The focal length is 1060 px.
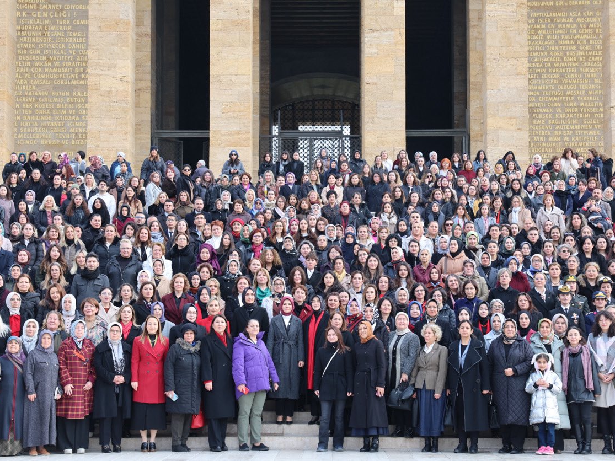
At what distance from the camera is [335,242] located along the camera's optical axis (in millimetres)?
17230

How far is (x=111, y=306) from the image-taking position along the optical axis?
575 inches

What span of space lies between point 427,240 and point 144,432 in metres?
5.68

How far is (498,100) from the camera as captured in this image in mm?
24784

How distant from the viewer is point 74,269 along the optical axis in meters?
15.7

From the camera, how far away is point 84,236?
56.5 feet

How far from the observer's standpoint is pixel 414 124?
37.5 meters

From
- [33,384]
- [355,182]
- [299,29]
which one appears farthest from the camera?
[299,29]

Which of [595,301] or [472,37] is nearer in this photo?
[595,301]

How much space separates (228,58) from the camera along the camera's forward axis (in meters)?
24.9

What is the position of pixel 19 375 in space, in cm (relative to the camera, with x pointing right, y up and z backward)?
(-373, -187, -1373)

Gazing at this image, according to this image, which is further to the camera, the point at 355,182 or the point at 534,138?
the point at 534,138

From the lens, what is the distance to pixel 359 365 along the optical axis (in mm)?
13929

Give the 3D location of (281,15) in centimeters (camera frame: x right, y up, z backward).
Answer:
(-87, 711, -3492)

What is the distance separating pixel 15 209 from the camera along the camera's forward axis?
1876cm

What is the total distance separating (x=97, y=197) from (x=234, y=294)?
171 inches

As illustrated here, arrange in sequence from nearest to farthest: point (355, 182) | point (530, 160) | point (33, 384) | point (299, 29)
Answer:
point (33, 384)
point (355, 182)
point (530, 160)
point (299, 29)

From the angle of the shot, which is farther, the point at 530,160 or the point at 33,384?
the point at 530,160

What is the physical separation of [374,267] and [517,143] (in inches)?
392

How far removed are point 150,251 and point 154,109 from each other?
1361 centimetres

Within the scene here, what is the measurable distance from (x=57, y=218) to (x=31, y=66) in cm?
1083

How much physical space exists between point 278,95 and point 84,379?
24.7 meters

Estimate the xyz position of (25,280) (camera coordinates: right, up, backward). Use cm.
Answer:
(-389, -69, -1463)
